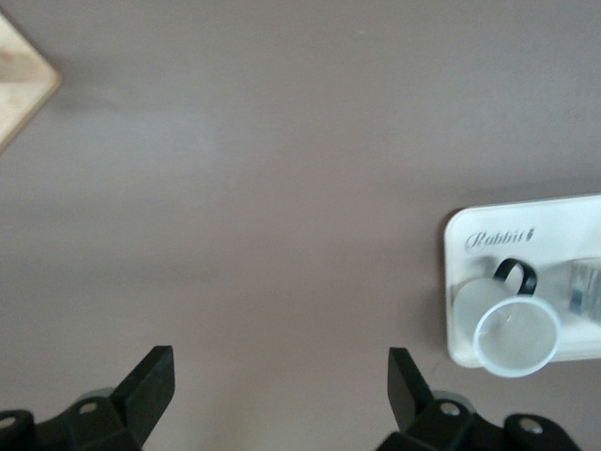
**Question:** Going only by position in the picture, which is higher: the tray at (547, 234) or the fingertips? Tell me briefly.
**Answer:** The tray at (547, 234) is higher in the picture.

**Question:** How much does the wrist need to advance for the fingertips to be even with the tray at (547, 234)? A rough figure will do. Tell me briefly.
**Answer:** Approx. 0.30 m.

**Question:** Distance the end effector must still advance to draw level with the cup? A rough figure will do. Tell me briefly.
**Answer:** About 0.31 m, forward only.

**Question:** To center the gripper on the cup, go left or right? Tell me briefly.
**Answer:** My answer: right.

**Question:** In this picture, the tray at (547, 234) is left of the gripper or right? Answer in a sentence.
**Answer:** It's right for the tray at (547, 234).

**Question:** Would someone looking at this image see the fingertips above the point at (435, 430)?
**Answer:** Yes.

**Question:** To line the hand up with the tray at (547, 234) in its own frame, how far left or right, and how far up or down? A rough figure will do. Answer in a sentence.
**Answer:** It's 0.32 m right and 0.03 m up.

